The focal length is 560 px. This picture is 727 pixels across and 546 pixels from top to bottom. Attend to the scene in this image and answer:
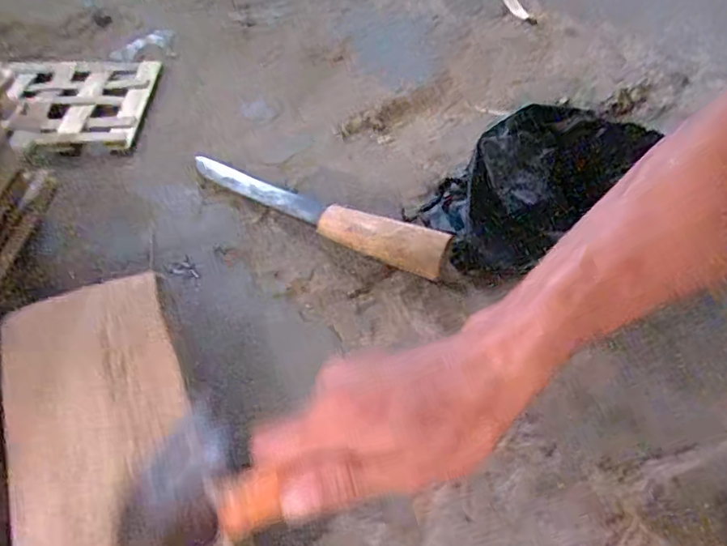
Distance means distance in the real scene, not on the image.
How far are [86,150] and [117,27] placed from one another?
1.309ft

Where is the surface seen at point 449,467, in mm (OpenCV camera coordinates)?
(37, 84, 244)

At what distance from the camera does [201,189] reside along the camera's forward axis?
60.9 cm

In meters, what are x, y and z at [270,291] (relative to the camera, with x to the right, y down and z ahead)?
(-0.084, 0.017, 0.512)

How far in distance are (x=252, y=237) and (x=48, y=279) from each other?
0.621ft

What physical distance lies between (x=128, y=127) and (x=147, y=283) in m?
0.325

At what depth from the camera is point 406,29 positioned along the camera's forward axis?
94.2 centimetres

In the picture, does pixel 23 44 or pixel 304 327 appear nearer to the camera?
pixel 304 327

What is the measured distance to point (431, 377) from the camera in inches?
10.01

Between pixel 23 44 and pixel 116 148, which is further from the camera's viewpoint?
pixel 23 44

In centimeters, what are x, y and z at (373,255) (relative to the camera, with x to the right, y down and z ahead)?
(0.9, -1.6, 51.9)

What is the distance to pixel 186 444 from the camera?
0.359 m

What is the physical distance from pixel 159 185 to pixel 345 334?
0.303m

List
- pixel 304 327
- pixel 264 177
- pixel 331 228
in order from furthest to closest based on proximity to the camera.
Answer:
pixel 264 177 > pixel 331 228 > pixel 304 327

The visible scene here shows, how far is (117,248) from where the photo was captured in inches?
23.70

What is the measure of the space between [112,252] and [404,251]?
31.7 cm

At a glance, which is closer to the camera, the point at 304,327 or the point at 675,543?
the point at 675,543

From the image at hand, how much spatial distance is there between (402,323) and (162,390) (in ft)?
0.684

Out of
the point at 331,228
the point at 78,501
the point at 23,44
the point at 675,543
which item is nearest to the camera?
the point at 78,501

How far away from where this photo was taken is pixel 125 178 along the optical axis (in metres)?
0.637

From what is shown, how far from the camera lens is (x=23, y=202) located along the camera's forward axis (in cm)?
56.8

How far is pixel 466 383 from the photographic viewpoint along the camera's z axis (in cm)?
25.2

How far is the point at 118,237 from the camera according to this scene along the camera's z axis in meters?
0.604
